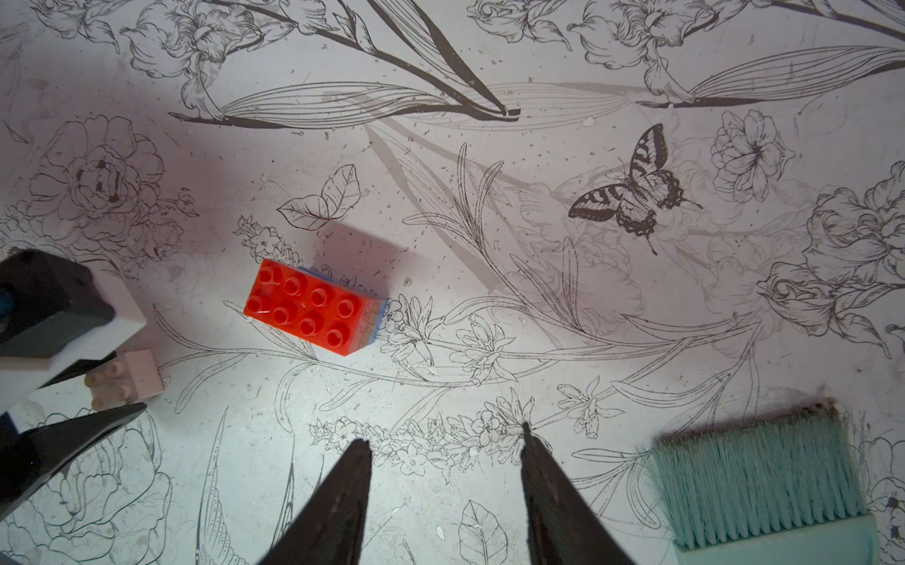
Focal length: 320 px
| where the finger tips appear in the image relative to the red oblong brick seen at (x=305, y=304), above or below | below |
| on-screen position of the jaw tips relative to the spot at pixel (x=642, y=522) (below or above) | above |
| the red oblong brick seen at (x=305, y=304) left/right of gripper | left |
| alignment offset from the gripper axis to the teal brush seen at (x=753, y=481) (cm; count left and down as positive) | (-19.8, +11.4) |
